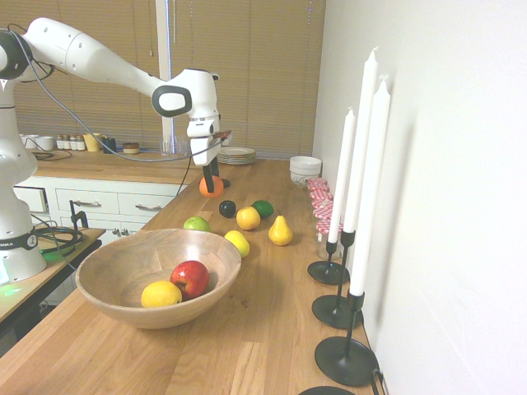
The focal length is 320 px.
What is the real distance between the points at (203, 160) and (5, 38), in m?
0.53
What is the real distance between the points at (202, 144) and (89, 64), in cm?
34.4
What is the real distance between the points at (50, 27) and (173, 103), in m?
0.33
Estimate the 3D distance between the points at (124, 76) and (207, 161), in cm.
35.0
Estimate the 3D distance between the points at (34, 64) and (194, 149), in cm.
45.1
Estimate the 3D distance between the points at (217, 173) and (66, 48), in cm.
50.6
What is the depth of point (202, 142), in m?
0.87
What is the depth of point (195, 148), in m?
0.88
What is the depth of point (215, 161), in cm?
101.7
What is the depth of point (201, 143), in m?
0.87
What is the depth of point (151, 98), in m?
0.87
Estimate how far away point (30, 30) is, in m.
0.78
